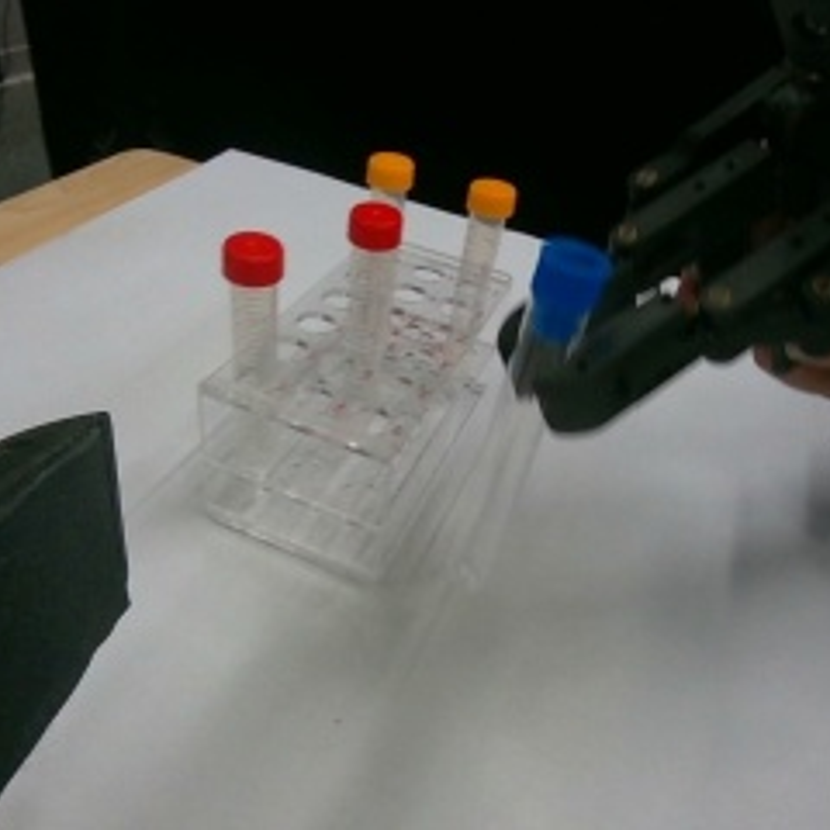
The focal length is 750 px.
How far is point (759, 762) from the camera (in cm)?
26.8
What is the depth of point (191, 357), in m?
0.411
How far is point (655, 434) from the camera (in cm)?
41.2
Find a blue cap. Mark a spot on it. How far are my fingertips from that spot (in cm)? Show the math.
Where the fingertips would meet: pixel (479, 466), depth ~ 11.4 cm
Blue cap: pixel (575, 268), depth ~ 16.7 cm
Forward = object depth - fingertip depth = 16.7 - 11.4 = 5.3 cm
Right of the fingertips ~ 2.6 cm
Down from the fingertips ~ -4.0 cm
Distance = sqrt(forward**2 + right**2 + down**2) = sqrt(5.3**2 + 2.6**2 + (-4.0)**2) = 7.1 cm
